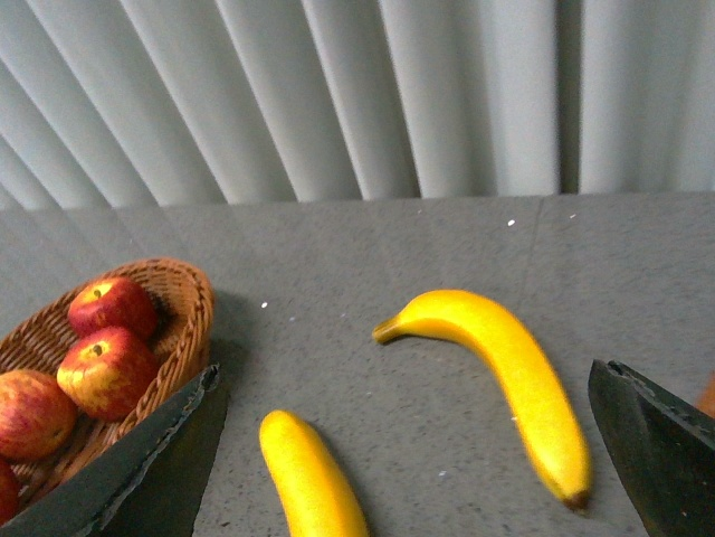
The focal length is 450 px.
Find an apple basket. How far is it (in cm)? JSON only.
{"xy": [180, 290], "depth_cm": 43.6}
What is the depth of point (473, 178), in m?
0.53
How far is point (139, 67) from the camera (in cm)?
58.1
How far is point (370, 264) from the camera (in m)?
0.46
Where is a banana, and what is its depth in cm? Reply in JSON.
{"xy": [321, 508], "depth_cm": 23.7}
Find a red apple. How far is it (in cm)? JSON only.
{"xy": [107, 369], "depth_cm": 34.8}
